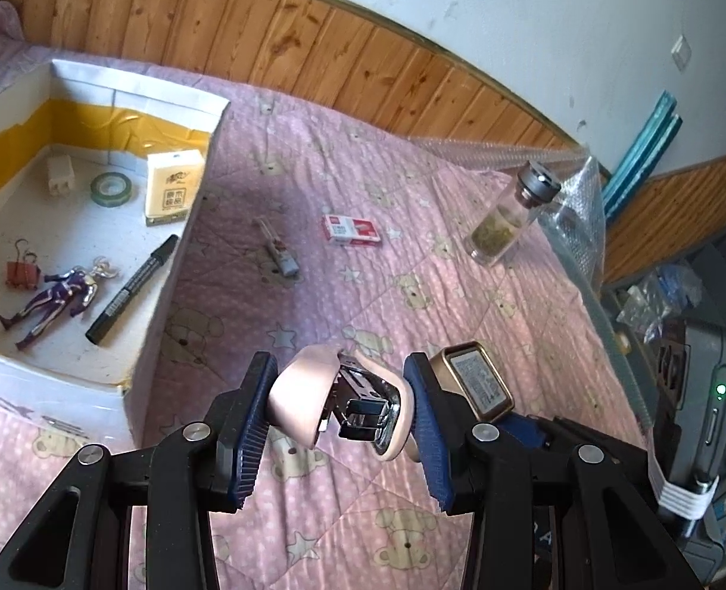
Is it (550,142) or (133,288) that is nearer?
(133,288)

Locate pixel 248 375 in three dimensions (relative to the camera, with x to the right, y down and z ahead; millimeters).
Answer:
(-33, 24, 104)

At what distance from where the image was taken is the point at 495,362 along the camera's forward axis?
1.472 feet

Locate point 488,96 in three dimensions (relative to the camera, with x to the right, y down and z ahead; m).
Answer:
(0.291, -0.436, 0.705)

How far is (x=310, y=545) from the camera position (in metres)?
0.225

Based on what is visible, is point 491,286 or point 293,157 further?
point 491,286

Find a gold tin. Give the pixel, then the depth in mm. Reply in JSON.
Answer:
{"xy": [474, 387], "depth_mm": 179}

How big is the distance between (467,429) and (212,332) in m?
0.261

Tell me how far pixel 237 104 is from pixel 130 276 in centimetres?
40.6

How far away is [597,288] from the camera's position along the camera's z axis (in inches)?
37.72

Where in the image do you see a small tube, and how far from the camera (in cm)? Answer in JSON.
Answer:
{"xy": [280, 256], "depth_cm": 37.4}

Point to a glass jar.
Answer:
(513, 217)

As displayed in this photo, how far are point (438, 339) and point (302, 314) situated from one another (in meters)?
0.169

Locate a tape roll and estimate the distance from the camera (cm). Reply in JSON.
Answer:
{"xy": [112, 188], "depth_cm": 31.1}

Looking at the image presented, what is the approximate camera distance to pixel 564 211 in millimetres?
929

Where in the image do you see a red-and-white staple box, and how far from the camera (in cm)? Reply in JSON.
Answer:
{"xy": [352, 231], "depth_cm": 44.8}

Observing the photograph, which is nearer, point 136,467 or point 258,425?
point 136,467

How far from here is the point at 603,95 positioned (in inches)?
28.20

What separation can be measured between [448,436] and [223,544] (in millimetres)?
213

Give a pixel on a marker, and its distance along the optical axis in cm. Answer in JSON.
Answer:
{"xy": [133, 291], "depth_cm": 26.4}

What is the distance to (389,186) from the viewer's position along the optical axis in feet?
1.968

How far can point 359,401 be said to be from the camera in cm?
10.7

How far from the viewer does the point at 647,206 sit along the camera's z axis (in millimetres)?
1102
